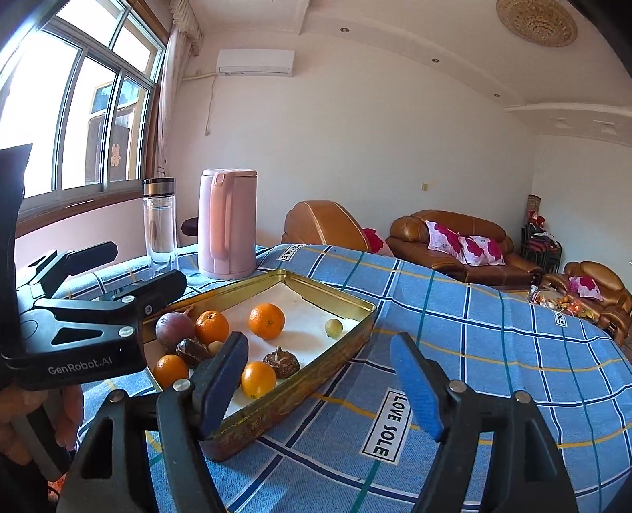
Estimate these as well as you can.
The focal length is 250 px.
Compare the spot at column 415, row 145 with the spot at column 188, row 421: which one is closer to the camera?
the spot at column 188, row 421

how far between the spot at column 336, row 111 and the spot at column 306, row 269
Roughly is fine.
2413 mm

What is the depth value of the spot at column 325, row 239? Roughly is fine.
1343 mm

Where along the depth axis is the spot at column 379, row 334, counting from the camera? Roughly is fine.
343 mm

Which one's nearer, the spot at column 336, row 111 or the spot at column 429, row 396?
the spot at column 429, row 396

